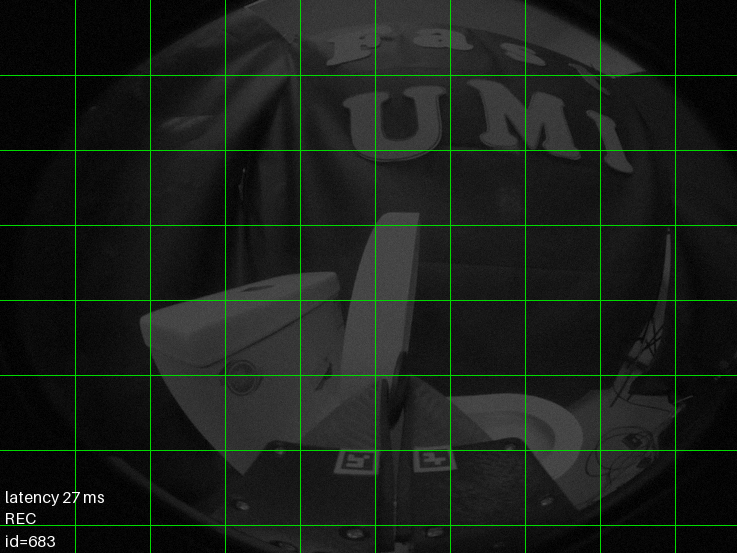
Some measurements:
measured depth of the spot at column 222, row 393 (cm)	16.4
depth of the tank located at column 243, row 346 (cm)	20.1
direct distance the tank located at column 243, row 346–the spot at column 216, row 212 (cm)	50.3
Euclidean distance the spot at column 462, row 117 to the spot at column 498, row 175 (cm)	23.5
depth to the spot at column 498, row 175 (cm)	58.2
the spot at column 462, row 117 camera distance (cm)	56.3
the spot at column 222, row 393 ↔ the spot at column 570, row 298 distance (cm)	82.8
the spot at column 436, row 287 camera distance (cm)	67.4
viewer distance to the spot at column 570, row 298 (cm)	56.9
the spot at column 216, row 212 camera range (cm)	53.5
